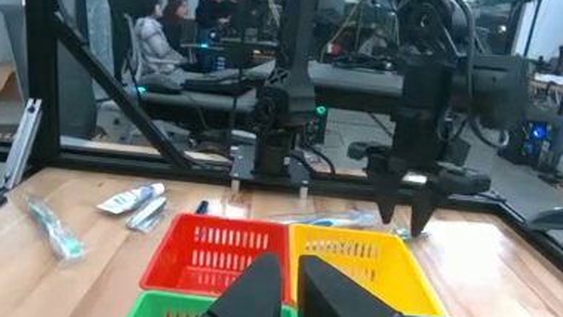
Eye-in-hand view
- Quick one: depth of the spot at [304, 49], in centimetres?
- 71.4 cm from the camera.
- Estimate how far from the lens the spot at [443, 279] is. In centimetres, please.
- Its depth is about 54.0 cm.
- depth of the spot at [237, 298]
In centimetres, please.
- About 7.9 cm from the camera.
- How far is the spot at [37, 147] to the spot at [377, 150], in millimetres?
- My estimate is 511 mm.
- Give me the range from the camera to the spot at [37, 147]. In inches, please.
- Approximately 28.7 in.
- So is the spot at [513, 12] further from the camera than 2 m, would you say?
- yes
